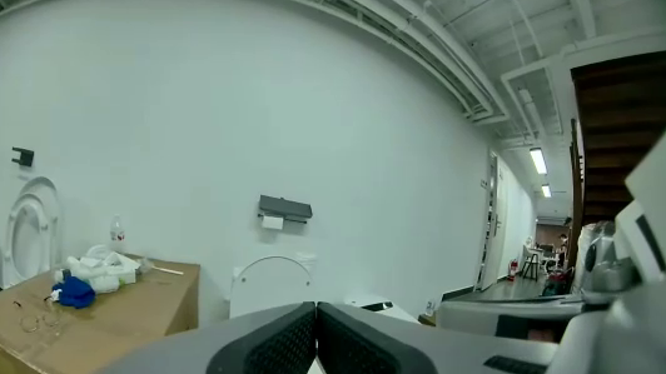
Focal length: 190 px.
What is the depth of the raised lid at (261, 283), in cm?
78.6
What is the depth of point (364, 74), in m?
1.232
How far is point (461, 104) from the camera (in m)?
1.762
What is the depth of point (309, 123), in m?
1.085
